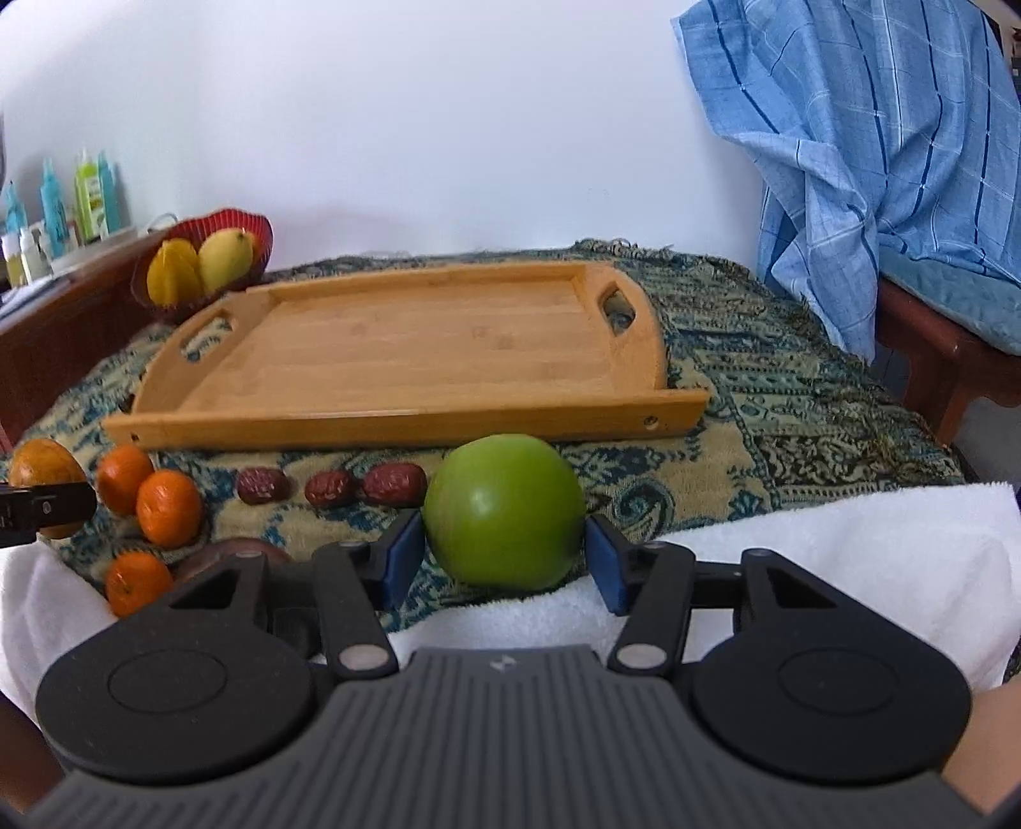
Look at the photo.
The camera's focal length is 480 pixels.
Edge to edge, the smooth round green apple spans 45 millimeters.
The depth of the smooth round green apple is 121 millimeters.
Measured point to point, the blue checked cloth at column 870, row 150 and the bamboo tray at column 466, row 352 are 680 millimeters apart.
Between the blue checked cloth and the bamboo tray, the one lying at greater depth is the blue checked cloth.
